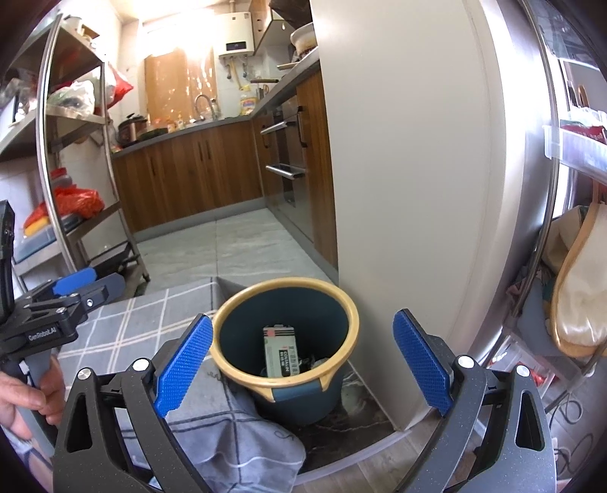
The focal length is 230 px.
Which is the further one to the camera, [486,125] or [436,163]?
[436,163]

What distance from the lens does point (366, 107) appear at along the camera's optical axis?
0.832 feet

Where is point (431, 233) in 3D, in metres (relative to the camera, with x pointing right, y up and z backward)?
(0.134, 0.018, -0.220)

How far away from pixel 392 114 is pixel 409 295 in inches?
8.86

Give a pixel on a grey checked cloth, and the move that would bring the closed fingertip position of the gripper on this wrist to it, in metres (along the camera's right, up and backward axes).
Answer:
(152, 322), offset (-0.348, -0.128, -0.306)

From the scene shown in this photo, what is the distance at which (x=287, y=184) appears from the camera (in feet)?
3.598

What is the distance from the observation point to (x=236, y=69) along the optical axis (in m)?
1.730

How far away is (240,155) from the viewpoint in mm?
1660

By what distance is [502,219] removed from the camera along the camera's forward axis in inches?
5.57

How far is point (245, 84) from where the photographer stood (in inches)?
72.27

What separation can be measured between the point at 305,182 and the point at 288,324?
54.7cm

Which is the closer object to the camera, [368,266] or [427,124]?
[427,124]

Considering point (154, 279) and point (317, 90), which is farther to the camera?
point (154, 279)

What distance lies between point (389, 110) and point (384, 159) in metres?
0.062

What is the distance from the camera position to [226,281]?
60.5 cm

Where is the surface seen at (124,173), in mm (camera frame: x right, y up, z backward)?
(-1406, 605, -1355)

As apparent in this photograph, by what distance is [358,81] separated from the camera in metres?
0.244

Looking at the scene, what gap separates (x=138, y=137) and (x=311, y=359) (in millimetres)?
1950
